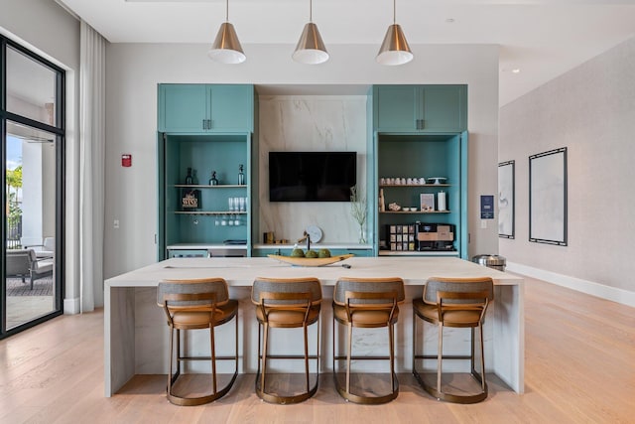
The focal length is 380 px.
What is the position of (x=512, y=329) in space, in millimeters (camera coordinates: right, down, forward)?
(1370, 823, 2641)

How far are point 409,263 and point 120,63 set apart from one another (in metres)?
4.42

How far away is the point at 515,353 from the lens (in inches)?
102

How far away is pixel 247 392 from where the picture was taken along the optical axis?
2596mm

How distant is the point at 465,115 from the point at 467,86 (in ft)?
1.28

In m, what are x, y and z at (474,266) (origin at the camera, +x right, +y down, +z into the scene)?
(1.25, 0.43, 2.98)

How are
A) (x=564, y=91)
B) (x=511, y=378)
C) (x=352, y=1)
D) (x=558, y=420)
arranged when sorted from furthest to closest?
(x=564, y=91) > (x=352, y=1) > (x=511, y=378) > (x=558, y=420)

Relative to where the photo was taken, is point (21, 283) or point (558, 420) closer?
point (558, 420)

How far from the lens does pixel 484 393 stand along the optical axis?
8.19ft

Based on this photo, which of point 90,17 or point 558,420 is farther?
point 90,17

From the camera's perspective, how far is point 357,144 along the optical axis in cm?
538

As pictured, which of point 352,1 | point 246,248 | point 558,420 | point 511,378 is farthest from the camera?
point 246,248

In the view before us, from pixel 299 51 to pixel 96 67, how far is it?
333 centimetres

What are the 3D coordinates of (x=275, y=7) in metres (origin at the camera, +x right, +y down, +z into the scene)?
(-0.46, -2.21, 4.06)

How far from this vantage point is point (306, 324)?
241 centimetres

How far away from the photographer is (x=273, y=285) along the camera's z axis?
2324 millimetres

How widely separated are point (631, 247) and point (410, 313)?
13.0ft

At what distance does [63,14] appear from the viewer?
4324 mm

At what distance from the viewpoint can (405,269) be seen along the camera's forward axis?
278cm

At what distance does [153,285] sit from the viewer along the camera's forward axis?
8.04ft

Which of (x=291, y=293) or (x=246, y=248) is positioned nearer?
(x=291, y=293)

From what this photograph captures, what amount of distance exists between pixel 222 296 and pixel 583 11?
4761 mm

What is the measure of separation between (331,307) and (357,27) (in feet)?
11.1
